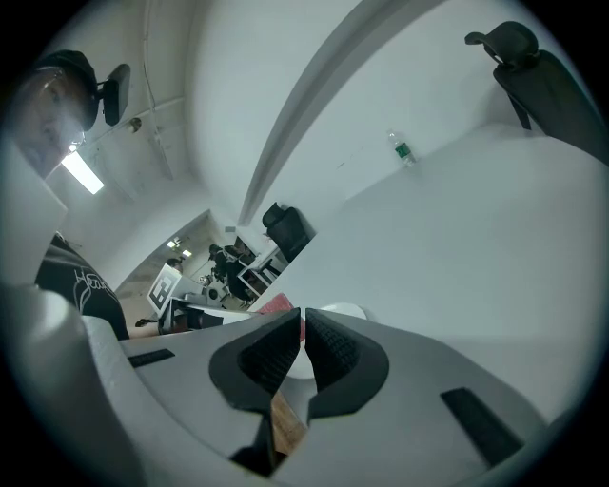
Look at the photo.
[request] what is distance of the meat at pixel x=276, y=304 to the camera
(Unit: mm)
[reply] Maybe 163 mm.
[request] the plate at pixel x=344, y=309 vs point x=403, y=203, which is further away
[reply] The farther one is point x=403, y=203.
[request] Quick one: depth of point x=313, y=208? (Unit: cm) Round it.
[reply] I'd say 132 cm.
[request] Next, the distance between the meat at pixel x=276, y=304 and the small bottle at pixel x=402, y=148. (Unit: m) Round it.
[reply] About 0.83 m apart.
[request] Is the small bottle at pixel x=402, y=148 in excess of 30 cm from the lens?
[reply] yes
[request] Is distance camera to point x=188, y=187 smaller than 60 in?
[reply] no
